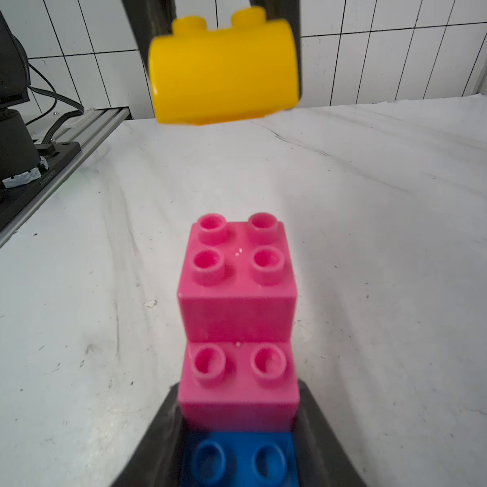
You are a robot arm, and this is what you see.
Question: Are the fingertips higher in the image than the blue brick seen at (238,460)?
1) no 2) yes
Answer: 2)

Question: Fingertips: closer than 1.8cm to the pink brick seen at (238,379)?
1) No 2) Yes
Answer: 1)

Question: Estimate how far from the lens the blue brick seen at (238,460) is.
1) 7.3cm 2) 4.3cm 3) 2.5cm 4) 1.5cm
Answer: 1)

